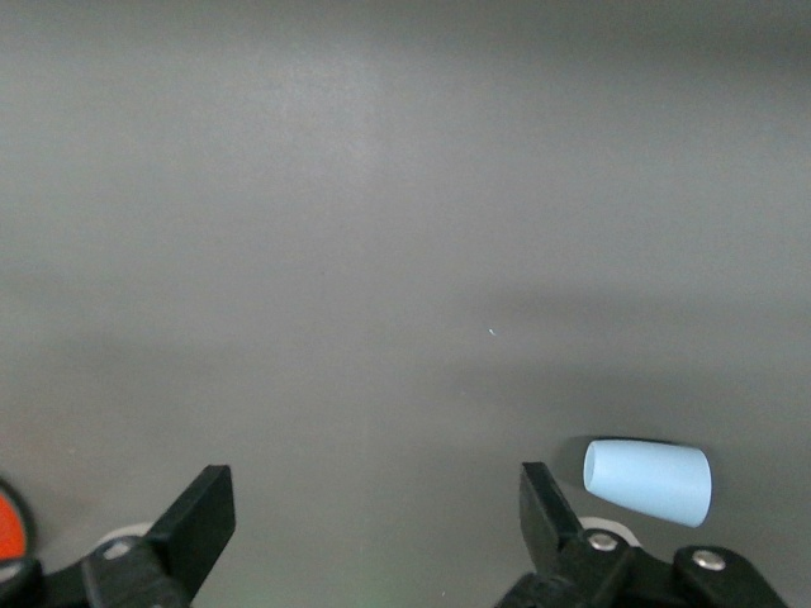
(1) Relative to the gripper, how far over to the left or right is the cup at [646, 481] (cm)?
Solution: About 24.1 centimetres to the right.
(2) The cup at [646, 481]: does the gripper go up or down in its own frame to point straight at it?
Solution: Move the gripper down.
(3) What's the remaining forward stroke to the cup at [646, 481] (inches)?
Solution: 11.9 inches along the approach axis.
